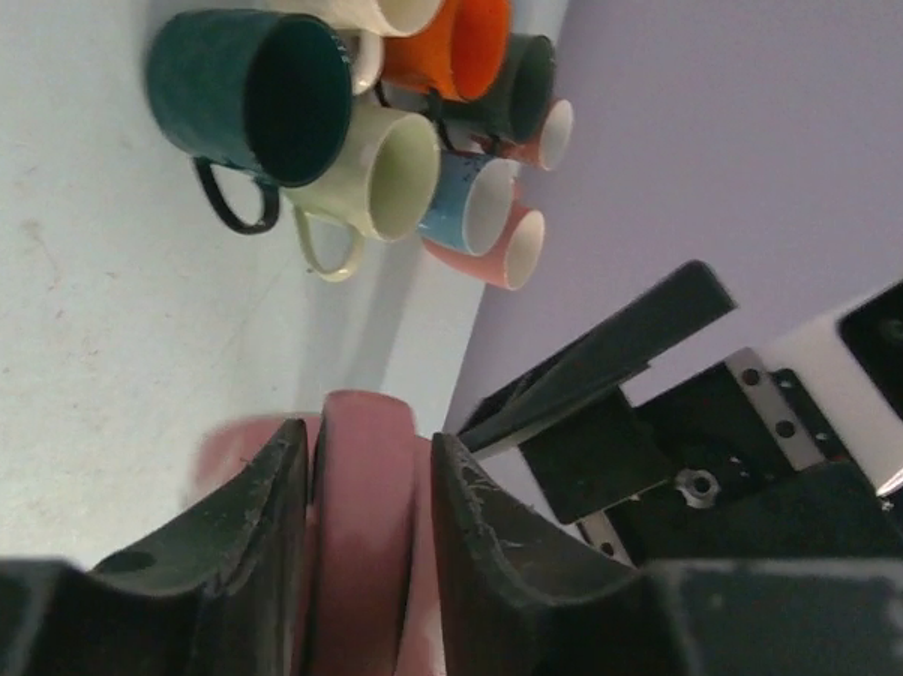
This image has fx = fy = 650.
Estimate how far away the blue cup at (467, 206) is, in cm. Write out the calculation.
Physical size ~ 7.6 cm
Endpoints: (454, 249), (484, 156)
Size in pixels = sqrt((484 - 454)**2 + (249 - 156)**2) = 98 px
Depth = focal length * physical size / size in pixels = 650 * 7.6 / 98 = 50.4 cm
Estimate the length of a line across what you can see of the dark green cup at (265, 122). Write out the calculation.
Physical size ~ 10.8 cm
Endpoints: (158, 122), (348, 122)
Size in pixels = 348 - 158 = 190 px
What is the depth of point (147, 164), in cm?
37.8
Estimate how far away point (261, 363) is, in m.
0.530
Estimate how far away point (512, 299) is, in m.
0.877
